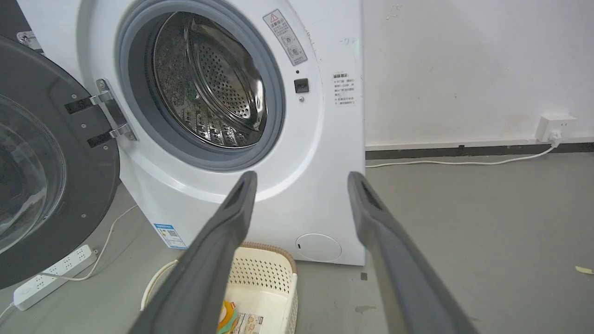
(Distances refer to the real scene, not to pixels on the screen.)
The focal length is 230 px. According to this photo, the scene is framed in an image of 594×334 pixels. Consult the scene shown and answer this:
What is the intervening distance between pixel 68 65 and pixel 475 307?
3.187ft

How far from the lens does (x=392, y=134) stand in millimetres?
901

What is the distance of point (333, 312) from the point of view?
514 mm

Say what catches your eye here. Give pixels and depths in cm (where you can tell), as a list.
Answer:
- white power strip (51,279): 70.1 cm
- washing machine door (41,172): 40.0 cm
- cream laundry basket (274,269): 53.5 cm
- wall socket (555,128)
- white washing machine (297,195): 47.3 cm

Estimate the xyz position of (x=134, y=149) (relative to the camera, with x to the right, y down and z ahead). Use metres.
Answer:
(-0.374, -0.034, 0.527)

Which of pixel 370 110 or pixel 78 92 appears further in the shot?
pixel 370 110

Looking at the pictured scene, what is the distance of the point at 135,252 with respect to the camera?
0.78 meters

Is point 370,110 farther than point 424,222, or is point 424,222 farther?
point 370,110

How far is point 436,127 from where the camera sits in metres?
0.85

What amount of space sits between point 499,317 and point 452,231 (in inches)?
9.04

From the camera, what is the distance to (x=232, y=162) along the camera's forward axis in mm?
487

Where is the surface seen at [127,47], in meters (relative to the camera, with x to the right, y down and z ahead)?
(-0.299, -0.208, 0.398)

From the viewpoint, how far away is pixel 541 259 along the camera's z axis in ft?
1.68

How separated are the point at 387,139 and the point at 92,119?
0.91 metres

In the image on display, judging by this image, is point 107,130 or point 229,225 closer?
point 229,225

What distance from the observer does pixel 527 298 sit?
45.4 centimetres

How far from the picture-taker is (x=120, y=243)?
0.83 metres

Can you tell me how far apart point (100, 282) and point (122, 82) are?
65.6 centimetres
